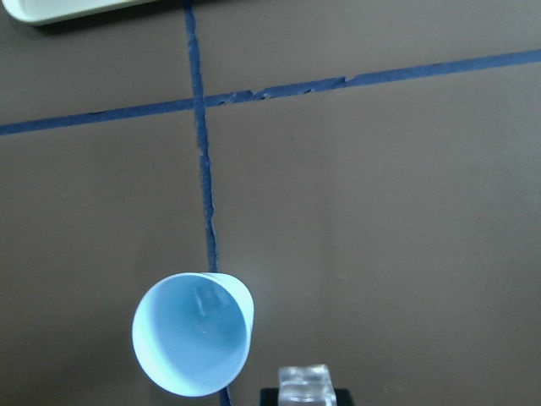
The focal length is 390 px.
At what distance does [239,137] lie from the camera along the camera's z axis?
0.34 metres

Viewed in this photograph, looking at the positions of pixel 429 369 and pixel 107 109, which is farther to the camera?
pixel 107 109

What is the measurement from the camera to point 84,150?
0.35 meters

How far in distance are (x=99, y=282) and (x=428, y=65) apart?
13.32 inches

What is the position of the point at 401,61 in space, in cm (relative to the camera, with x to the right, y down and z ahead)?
(10.9, -11.7, 32.6)

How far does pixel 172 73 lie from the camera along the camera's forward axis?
34.9cm

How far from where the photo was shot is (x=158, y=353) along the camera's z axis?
0.897ft

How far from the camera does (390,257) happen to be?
1.047 feet

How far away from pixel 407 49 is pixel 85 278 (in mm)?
342

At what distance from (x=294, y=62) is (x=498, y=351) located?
28.7 centimetres

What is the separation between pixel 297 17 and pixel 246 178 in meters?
0.15

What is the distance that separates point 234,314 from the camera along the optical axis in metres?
0.33

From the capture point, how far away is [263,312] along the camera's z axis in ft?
1.08

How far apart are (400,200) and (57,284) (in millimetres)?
310

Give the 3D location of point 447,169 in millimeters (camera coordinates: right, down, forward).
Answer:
(143, -26, 318)

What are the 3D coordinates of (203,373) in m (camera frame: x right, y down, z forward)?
(-0.048, 0.121, 0.275)

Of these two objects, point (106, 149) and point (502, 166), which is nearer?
point (502, 166)

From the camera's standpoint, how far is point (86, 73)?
0.36 metres

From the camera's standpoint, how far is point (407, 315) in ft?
1.03

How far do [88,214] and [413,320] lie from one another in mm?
294

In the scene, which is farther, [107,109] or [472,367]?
[107,109]
